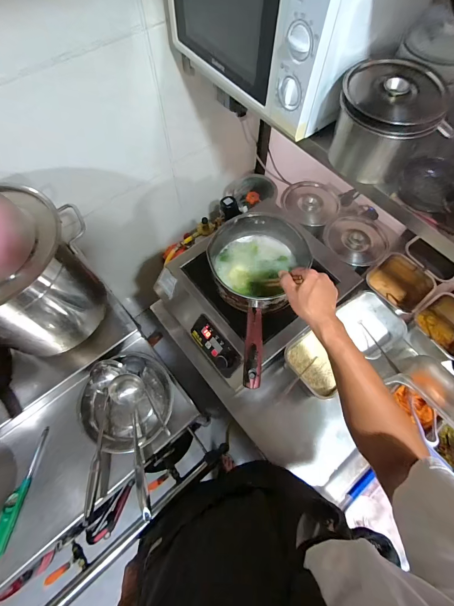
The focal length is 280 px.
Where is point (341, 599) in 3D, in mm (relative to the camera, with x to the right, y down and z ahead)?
(92, 238, 229)

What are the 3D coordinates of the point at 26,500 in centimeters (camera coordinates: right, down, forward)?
(-48.8, 48.0, 69.4)

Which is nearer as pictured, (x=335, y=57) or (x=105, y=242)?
(x=335, y=57)

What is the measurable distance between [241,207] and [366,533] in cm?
116.1

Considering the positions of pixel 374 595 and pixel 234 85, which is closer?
pixel 374 595

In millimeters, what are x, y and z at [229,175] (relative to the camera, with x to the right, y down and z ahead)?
(11, -561, 1260)

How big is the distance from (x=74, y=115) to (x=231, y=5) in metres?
0.497

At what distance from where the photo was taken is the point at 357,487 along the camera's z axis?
0.589 m

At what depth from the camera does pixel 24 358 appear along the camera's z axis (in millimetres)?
765

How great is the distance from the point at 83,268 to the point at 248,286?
39.4 cm

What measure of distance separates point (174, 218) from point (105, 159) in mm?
394

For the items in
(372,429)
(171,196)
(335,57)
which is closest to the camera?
(372,429)

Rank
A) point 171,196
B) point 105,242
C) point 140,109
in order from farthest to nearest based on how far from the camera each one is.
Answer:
1. point 171,196
2. point 105,242
3. point 140,109

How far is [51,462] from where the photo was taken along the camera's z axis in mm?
734

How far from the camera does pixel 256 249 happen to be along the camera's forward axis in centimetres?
74.7

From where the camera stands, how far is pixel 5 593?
0.905 meters

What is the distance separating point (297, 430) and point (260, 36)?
2.805ft

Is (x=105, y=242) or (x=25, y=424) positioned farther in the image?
(x=105, y=242)

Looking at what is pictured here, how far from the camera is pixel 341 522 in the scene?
44.9cm

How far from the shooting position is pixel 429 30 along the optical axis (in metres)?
0.514

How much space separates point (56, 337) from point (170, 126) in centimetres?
72.4

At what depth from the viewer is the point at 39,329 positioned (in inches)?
26.82

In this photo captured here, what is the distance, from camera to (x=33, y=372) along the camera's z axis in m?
0.785
